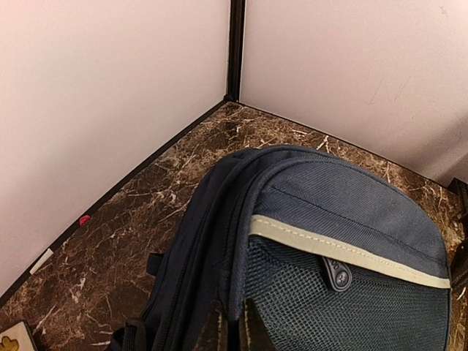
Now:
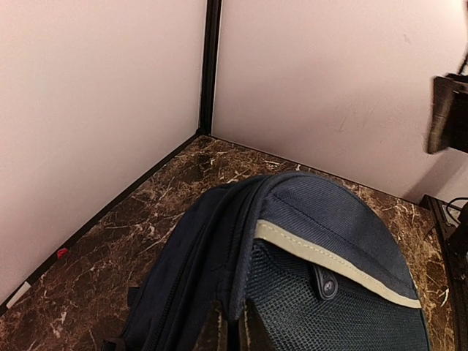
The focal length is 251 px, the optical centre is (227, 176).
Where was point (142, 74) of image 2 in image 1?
[165, 42]
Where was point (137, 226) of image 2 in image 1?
[159, 193]
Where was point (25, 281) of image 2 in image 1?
[48, 248]
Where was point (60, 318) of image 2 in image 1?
[79, 284]
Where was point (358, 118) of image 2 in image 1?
[390, 91]
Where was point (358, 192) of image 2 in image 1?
[386, 169]
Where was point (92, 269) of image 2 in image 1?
[112, 236]
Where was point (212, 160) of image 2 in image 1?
[238, 127]
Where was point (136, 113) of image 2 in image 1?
[159, 81]
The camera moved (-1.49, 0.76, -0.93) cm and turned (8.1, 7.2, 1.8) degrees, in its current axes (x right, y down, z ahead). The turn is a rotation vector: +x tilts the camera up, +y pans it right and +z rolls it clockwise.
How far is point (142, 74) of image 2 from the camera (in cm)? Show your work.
Match in image 1: (165, 42)
Lens distortion: too large to triangulate
Estimated depth ≈ 46.9 cm
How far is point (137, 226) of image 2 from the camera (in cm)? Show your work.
Match in image 1: (159, 193)
Lens distortion: too large to triangulate
Estimated depth ≈ 43.2 cm
